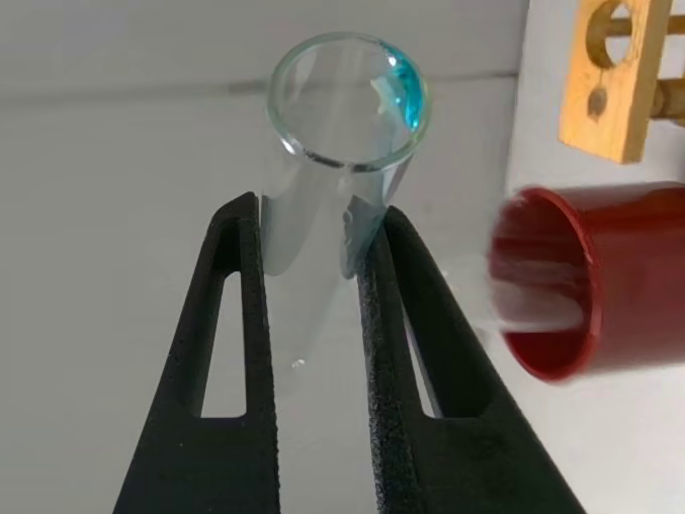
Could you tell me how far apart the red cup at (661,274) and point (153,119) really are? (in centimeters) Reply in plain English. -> ~29.0cm
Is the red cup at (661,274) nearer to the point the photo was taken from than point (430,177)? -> yes
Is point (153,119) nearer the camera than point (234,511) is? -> no
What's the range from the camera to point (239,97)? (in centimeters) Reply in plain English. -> The camera is 40.9cm from point (239,97).
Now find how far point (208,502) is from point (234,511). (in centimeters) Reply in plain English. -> Somewhere around 0.3cm.
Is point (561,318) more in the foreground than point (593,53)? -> no
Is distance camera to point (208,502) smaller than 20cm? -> yes
